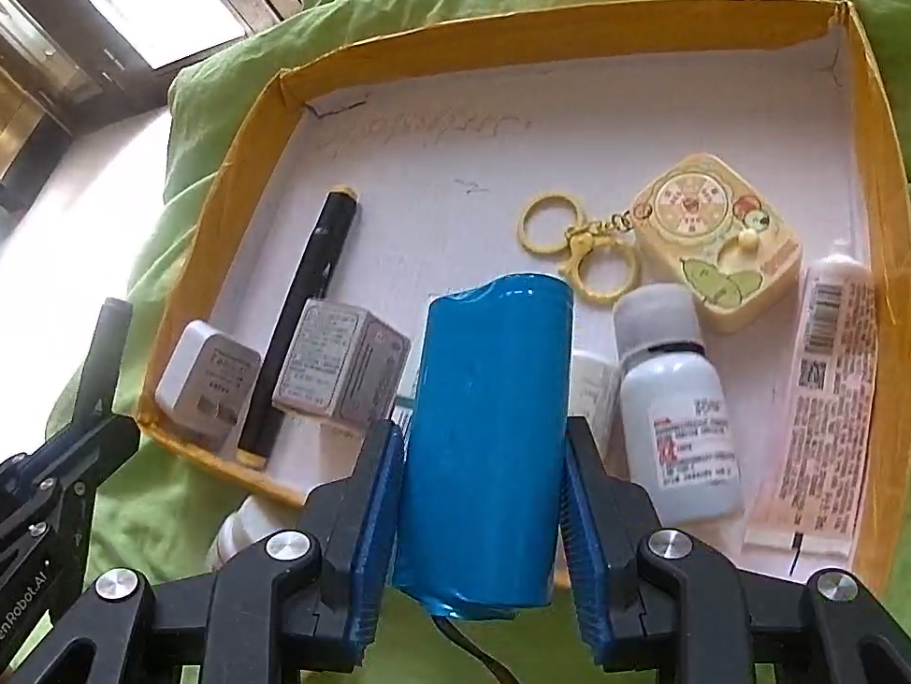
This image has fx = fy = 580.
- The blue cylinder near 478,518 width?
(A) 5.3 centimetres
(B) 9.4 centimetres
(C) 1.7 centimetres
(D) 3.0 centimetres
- (D)
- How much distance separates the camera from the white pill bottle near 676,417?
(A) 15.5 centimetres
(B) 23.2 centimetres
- (A)
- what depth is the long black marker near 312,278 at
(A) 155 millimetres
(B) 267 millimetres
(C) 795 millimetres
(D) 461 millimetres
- (B)
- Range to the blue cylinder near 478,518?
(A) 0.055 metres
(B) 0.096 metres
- (B)
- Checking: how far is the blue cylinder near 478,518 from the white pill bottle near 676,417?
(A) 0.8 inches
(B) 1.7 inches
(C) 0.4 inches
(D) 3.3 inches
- (D)
